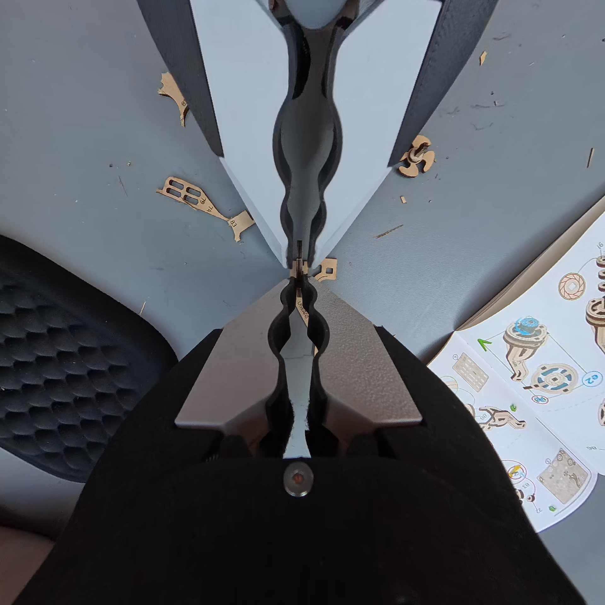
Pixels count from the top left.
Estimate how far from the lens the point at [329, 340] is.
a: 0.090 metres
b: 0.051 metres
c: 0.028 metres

a: 0.090 metres

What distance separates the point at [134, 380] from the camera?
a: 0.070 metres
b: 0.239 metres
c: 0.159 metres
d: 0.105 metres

c: 0.159 metres

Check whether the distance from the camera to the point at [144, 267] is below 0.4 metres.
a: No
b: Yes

b: Yes

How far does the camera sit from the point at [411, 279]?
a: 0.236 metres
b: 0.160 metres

b: 0.160 metres

